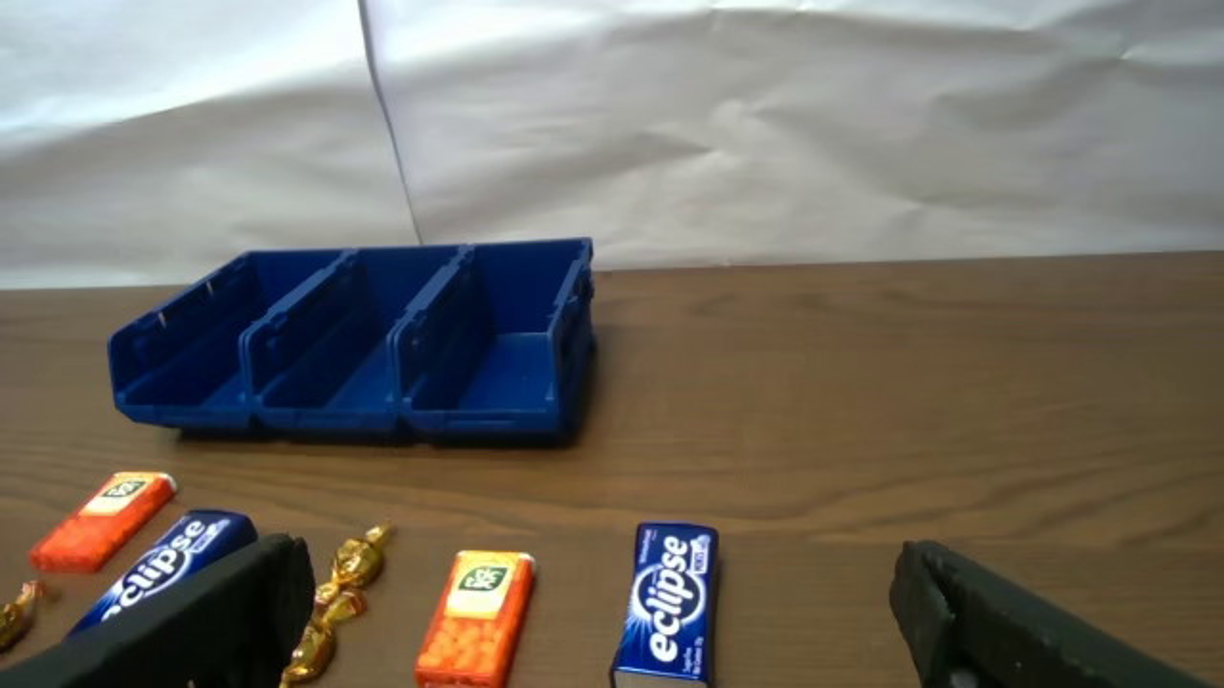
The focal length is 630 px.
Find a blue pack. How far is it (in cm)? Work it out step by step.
Location: (664, 652)
Opposite edges: (630, 604), (714, 609)
Size in pixels = sqrt((714 - 630)**2 + (609 - 604)**2) = 84 px
Physical size ~ 3.5 cm
Distance from the camera = focal length * physical size / size in pixels = 630 * 3.5 / 84 = 26.2 cm
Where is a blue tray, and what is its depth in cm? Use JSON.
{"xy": [427, 341], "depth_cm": 40.3}
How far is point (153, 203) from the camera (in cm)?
65.1
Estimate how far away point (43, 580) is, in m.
0.335
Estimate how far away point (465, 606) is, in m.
0.277
